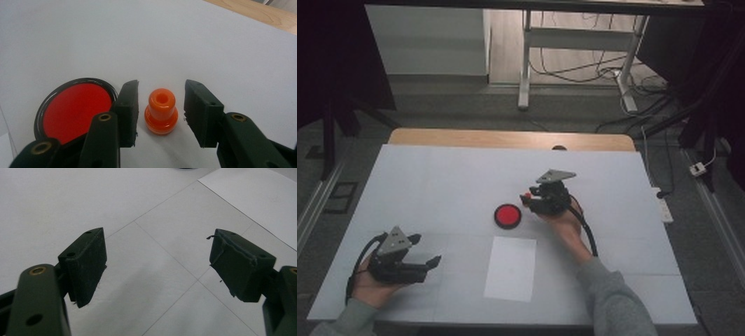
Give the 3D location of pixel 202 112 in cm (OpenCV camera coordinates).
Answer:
(2.6, 1.4, 7.4)

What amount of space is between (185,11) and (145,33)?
0.080 meters

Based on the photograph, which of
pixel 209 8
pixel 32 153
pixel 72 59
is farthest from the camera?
pixel 209 8

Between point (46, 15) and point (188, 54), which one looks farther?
point (46, 15)

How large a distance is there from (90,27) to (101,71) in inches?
3.54

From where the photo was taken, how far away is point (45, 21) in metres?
0.228

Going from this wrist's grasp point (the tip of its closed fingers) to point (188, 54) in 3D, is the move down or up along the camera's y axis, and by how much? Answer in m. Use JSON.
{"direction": "up", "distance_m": 0.040}

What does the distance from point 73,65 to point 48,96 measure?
0.050m

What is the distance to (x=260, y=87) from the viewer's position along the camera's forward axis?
0.473ft

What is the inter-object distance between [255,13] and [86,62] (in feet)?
0.904

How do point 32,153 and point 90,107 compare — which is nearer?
point 32,153

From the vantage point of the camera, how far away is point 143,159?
0.111 metres

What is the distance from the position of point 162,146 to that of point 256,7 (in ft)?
0.962

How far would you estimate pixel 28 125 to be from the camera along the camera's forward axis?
0.428 feet

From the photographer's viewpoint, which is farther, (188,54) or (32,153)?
(188,54)

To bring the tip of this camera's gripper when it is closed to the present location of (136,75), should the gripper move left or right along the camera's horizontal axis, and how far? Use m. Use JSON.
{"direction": "left", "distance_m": 0.021}

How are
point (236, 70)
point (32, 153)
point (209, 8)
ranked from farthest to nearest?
point (209, 8) → point (236, 70) → point (32, 153)

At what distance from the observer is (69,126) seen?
116 mm

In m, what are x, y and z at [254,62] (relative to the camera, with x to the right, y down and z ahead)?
(0.115, -0.023, 0.163)

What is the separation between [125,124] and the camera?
0.244 ft

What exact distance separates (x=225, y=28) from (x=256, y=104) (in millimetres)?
114

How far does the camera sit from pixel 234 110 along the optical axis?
131 millimetres

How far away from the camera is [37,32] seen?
211mm

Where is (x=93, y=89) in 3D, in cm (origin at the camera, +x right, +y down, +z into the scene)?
(-4.9, 0.6, 13.5)

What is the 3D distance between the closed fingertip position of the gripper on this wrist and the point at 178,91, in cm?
3.8

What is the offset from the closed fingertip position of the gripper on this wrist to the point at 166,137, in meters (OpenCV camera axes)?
(0.006, 0.036, 0.007)

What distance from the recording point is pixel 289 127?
12.1cm
